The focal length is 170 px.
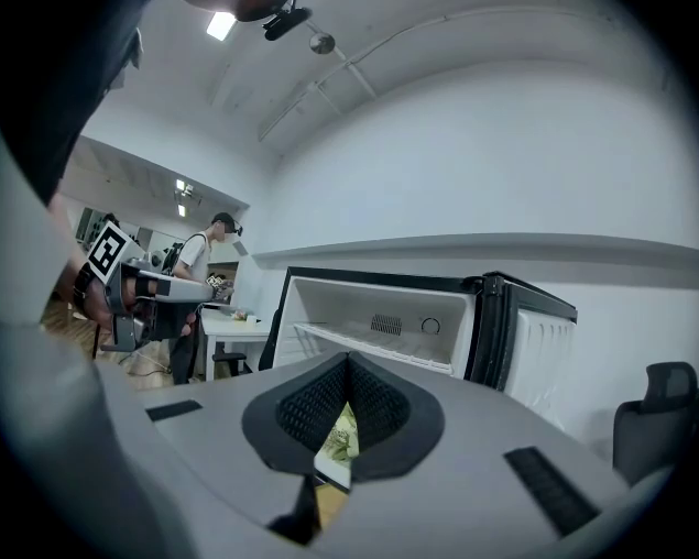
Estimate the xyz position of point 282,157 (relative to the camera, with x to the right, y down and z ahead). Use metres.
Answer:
(-1.030, -1.857, 2.098)

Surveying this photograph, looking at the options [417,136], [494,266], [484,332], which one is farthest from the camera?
[417,136]

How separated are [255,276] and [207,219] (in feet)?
6.243

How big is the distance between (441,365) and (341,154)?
1513 millimetres

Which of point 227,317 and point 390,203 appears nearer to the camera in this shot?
point 390,203

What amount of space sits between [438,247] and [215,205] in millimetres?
3654

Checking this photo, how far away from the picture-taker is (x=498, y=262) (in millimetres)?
539

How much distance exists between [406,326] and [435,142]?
3.180 ft

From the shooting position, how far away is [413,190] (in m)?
0.740

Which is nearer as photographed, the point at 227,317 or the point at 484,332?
the point at 484,332

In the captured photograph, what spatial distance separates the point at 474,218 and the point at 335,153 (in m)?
1.265

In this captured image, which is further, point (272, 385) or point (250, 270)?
point (250, 270)

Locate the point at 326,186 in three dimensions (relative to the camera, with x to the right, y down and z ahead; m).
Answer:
(-0.181, -0.728, 1.192)

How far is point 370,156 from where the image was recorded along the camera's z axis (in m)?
0.970

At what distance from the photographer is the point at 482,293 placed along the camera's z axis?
17.1 centimetres

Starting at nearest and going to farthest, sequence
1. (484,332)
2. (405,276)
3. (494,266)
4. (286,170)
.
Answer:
(484,332)
(405,276)
(494,266)
(286,170)

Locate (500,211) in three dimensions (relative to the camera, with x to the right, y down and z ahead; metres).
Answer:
(0.583, -0.258, 0.484)

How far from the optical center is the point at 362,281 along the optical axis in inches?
11.42

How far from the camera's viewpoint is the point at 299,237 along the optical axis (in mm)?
1251

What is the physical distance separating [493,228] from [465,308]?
53.3 cm

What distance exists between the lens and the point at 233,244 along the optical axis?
192.2 centimetres

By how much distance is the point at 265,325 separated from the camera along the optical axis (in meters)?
1.459

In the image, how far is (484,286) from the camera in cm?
16.8
